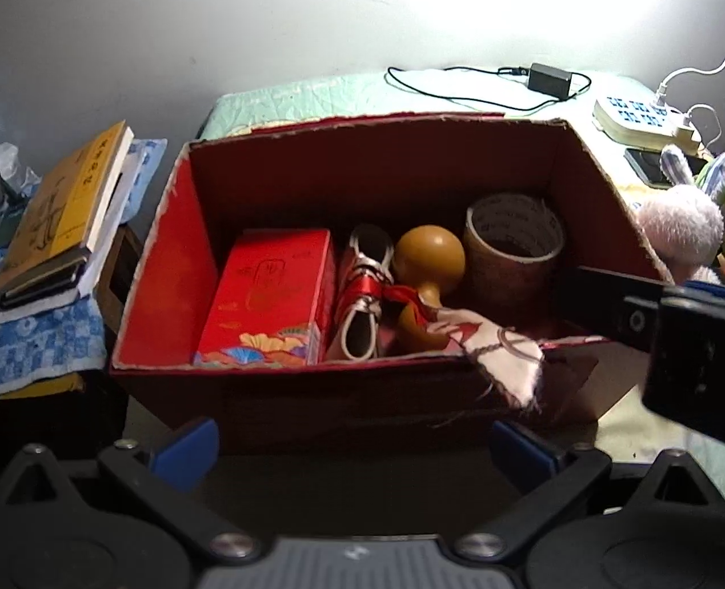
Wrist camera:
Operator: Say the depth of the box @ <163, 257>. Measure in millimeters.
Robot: 239 millimeters
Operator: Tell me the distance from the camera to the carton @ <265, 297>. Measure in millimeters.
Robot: 294 millimeters
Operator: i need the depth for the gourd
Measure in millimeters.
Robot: 305 millimeters
